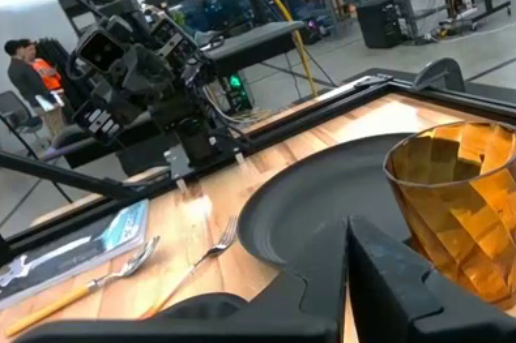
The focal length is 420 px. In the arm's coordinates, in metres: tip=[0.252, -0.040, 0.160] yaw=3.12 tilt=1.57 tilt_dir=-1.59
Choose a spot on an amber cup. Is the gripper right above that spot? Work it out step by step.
Amber cup: at (456, 166)
Where the gripper would land: below the picture
Gap right in the picture ~ 0.075 m
Gap up in the picture ~ 0.198 m
Picture right, in the arm's axes = (cos(yaw), sin(yaw)) = (cos(3.12), sin(3.12)) = (-1.000, 0.022)
Picture up, in the arm's axes = (-sin(yaw), cos(yaw)) = (-0.022, -1.000)
Move = gap right * picture right + gap up * picture up = 0.075 * (-1.000, 0.022) + 0.198 * (-0.022, -1.000) = (-0.079, -0.196) m
Target = tip + move = (0.252, -0.040) + (-0.079, -0.196) = (0.173, -0.236) m
Distance to move = sqrt((-0.079)**2 + (-0.196)**2) = 0.211 m
Lined up (within 0.02 m)? 0.211 >= 0.02, so no
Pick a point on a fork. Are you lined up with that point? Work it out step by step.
Fork: at (212, 251)
Where the gripper would land: below the picture
Gap right in the picture ~ -0.185 m
Gap up in the picture ~ 0.322 m
Picture right, in the arm's axes = (cos(yaw), sin(yaw)) = (cos(3.12), sin(3.12)) = (-1.000, 0.022)
Picture up, in the arm's axes = (-sin(yaw), cos(yaw)) = (-0.022, -1.000)
Move = gap right * picture right + gap up * picture up = -0.185 * (-1.000, 0.022) + 0.322 * (-0.022, -1.000) = (0.178, -0.326) m
Target = tip + move = (0.252, -0.040) + (0.178, -0.326) = (0.430, -0.366) m
Distance to move = sqrt(0.178**2 + (-0.326)**2) = 0.371 m
Lined up (within 0.02 m)? 0.371 >= 0.02, so no
